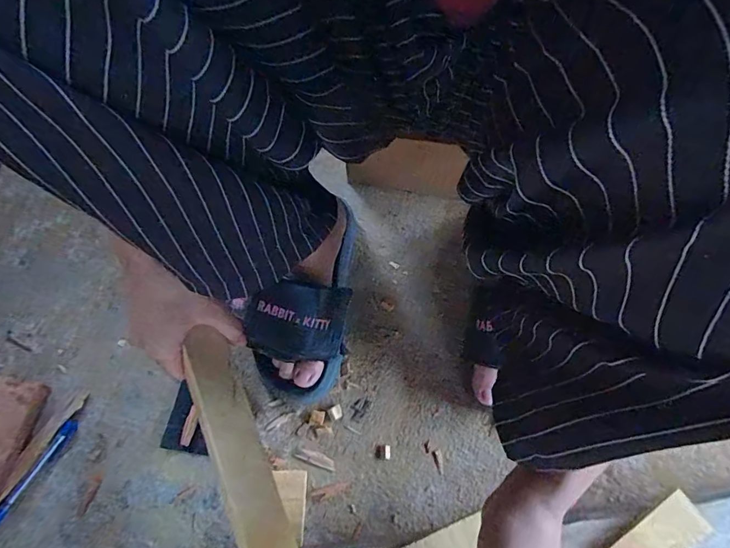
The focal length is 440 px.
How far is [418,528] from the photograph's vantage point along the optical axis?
454mm

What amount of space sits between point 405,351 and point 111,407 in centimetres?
34.4

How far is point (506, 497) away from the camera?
27.3cm

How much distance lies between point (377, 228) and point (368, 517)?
33.9 cm

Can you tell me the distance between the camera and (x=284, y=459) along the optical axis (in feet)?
1.584

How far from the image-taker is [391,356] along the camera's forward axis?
20.49 inches

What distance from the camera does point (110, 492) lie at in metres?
0.475

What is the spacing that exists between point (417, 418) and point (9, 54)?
0.456m

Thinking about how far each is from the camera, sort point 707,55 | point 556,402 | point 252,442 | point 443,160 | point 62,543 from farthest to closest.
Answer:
point 443,160, point 62,543, point 252,442, point 556,402, point 707,55

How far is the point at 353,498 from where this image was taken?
0.464 meters

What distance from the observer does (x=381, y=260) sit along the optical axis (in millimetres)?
565

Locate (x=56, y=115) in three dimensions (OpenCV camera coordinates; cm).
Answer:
(-12.0, -6.1, 17.3)

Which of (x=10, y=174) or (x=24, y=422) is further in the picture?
(x=10, y=174)

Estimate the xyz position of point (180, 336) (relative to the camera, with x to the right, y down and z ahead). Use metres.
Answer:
(-0.148, 0.050, 0.355)

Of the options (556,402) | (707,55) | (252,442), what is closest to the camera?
(707,55)

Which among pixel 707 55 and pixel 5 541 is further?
pixel 5 541

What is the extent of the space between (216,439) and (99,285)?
1.078 feet

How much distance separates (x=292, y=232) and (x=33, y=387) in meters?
0.401

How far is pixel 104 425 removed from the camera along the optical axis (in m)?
0.500

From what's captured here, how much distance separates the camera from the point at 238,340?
0.398 meters

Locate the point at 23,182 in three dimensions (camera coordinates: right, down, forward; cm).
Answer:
(-47.6, -12.8, 62.4)

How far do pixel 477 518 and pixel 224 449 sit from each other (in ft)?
0.774
